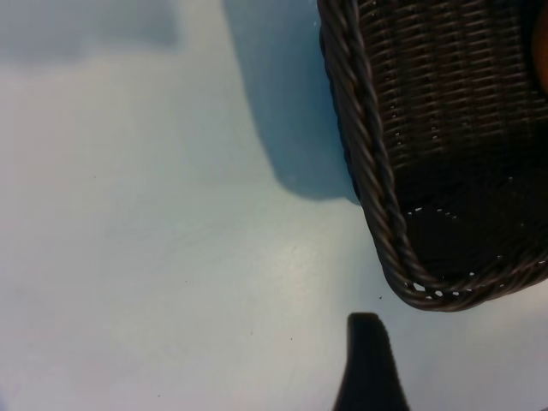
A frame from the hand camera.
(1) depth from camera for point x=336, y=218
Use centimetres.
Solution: 30.5
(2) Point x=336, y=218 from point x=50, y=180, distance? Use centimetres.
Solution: 17.9
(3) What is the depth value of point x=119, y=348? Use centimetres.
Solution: 28.7
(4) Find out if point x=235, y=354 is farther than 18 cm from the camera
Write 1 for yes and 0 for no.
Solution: 1
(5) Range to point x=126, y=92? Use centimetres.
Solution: 25.0
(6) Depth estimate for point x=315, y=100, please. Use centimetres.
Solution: 28.1
